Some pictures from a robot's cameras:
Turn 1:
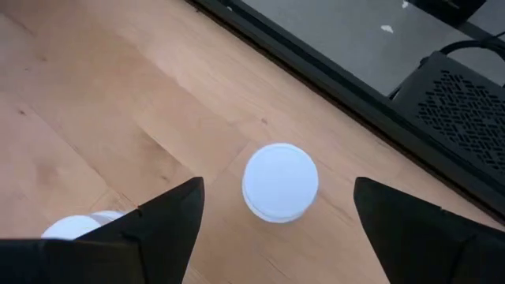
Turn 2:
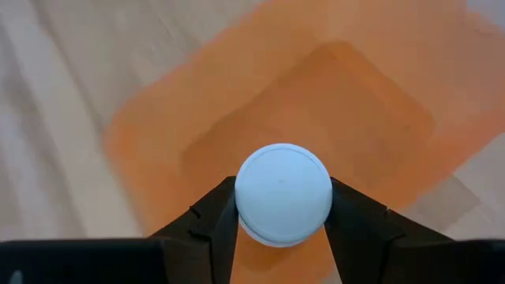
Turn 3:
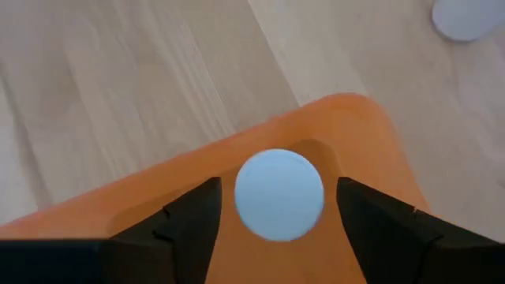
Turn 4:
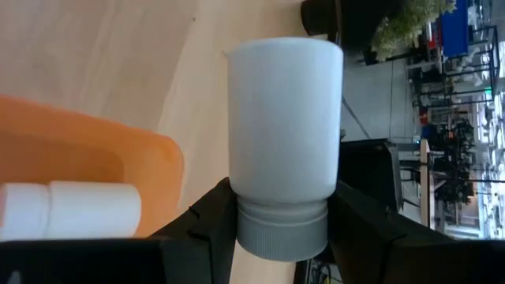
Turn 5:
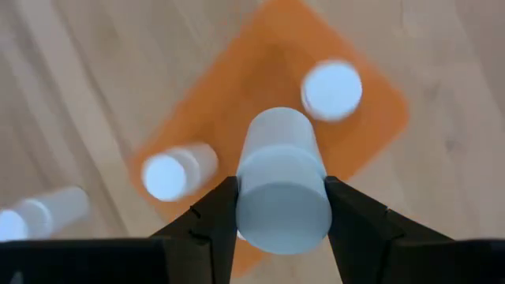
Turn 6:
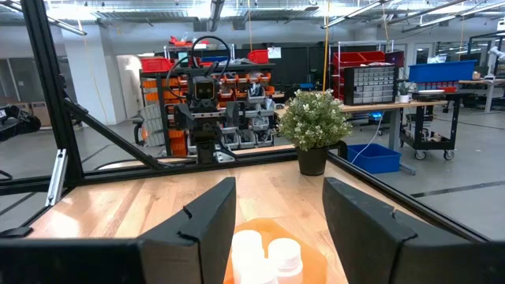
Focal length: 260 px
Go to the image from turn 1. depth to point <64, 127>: 0.203 m
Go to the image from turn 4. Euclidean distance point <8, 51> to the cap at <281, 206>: 0.191 m
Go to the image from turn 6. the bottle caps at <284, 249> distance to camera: 0.283 m
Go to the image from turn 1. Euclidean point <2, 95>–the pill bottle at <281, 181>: 0.246 m
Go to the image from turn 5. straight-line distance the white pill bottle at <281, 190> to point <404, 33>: 0.209 m
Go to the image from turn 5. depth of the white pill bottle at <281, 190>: 0.090 m
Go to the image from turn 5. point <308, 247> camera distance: 0.094 m
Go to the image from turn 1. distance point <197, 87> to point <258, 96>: 0.051 m
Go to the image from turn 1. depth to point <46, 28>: 0.228 m
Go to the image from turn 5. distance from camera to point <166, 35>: 0.256 m
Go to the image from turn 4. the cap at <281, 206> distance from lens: 0.079 m
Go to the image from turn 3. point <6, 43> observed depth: 0.195 m
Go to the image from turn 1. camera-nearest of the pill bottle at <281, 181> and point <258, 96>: the pill bottle at <281, 181>
